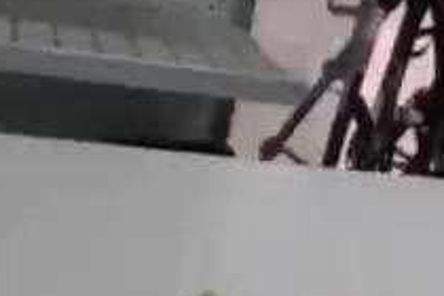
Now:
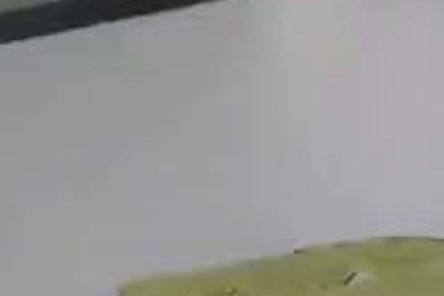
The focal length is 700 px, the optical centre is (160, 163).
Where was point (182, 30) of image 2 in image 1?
[177, 180]
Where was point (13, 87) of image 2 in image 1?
out of view
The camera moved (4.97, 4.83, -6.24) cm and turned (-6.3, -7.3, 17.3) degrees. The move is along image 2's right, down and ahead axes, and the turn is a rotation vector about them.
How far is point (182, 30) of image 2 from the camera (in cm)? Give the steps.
In image 1: (177, 180)
Lens distortion: small
Corrected for the turn = (177, 180) rotated by (6.3, 7.3, -17.3) degrees = (259, 84)
Parallax in x = 259 − 182 = 77 px
Pixels from centre = 259 − 160 = 99 px
Depth = (focal length × move right − pixels from centre × move ahead) ÷ parallax = (700 × 4.97 − 99 × (-6.24)) ÷ 77 = (3479 − (-617.76)) ÷ 77 = 4096.76 ÷ 77 = 53.2 cm
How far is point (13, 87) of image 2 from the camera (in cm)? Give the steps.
In image 1: out of view, so can't triangulate
Depth by eye ≈ 48.3 cm
